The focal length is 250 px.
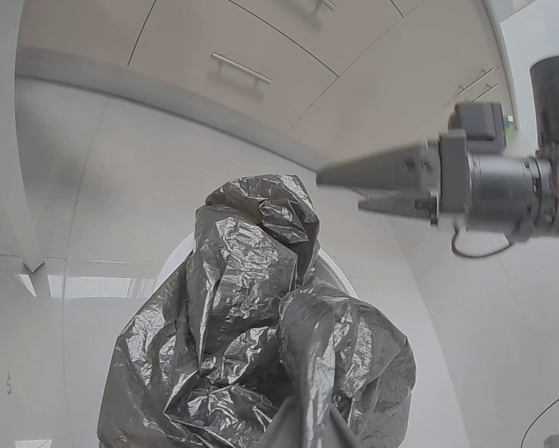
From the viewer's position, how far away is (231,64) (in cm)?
53.2

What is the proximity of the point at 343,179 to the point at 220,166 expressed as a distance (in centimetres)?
57.4

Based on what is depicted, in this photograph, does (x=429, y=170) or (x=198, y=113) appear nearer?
(x=429, y=170)

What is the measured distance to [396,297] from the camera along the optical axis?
0.889 meters

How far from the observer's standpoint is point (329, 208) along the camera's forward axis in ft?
3.017

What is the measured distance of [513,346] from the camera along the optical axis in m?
0.646

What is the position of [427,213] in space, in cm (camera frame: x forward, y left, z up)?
(15.0, -9.7, 1.0)

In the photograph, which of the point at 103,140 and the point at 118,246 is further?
the point at 103,140

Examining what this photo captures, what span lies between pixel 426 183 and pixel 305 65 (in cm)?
59.1

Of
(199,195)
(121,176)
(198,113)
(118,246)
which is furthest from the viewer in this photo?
(198,113)

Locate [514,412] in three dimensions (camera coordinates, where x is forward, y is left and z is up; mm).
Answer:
(541, -929, -700)

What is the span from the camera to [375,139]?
2.740 ft

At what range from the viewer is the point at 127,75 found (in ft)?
1.674

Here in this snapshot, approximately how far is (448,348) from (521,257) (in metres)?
0.497

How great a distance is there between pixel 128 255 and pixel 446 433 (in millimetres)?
1162

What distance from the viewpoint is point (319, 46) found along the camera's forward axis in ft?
1.780

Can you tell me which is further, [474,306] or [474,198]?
[474,306]

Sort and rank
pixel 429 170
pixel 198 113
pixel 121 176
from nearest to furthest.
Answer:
1. pixel 429 170
2. pixel 121 176
3. pixel 198 113

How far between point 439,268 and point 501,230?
1053 millimetres

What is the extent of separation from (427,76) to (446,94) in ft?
0.385

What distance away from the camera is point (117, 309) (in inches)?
13.27

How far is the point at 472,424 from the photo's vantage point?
25.50 inches

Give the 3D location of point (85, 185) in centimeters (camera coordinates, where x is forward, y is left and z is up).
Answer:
(41.4, 36.2, 8.5)
